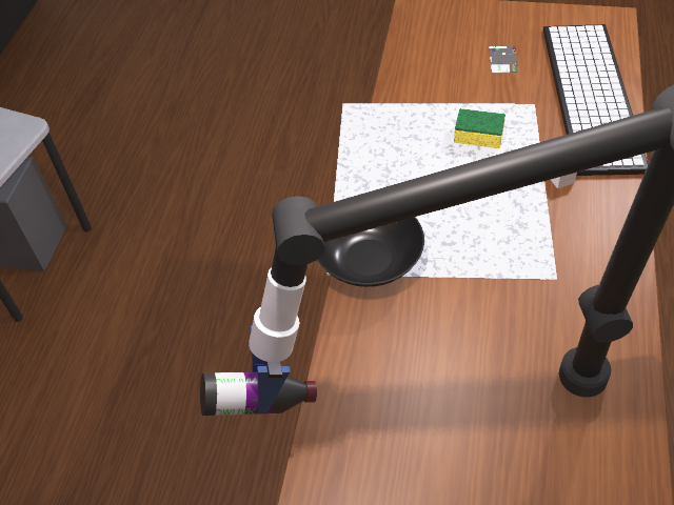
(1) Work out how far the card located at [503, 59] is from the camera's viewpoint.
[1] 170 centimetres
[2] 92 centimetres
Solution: 1
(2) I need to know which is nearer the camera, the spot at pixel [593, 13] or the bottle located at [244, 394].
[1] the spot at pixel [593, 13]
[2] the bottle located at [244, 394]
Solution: 2
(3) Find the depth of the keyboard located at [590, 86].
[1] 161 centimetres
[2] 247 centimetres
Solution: 1
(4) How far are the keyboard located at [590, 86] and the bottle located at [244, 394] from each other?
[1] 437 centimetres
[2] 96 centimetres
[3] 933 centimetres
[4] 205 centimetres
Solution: 2
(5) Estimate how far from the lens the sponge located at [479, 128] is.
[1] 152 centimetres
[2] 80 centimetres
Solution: 1
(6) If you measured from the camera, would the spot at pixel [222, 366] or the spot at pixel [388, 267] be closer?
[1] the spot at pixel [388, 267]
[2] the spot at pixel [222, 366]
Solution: 1
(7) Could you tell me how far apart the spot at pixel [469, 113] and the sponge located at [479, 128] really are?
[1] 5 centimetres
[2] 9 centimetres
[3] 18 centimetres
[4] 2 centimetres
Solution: 1
